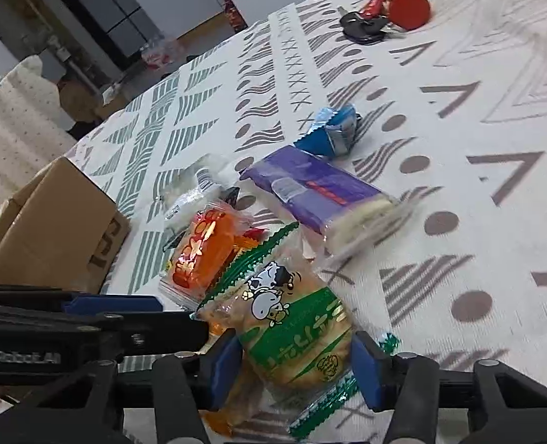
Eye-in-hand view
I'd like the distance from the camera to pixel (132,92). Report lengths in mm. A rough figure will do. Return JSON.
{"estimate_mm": 2479}
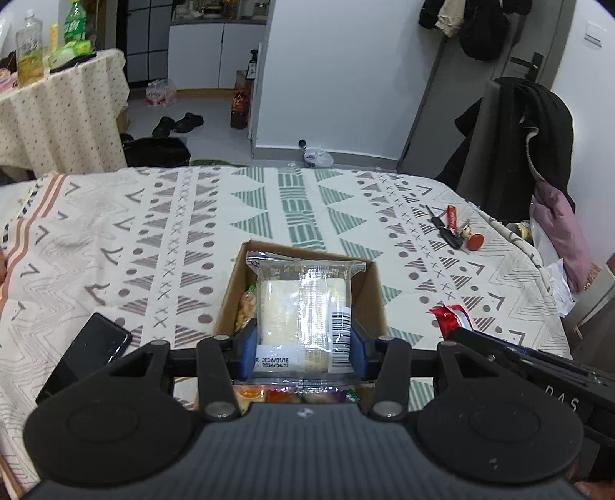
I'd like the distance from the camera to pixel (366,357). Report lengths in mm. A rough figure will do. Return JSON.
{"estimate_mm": 103}
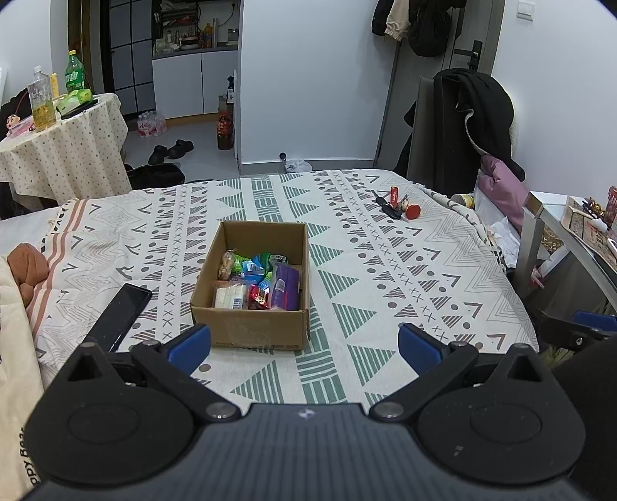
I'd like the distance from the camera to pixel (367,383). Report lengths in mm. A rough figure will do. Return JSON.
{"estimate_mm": 393}
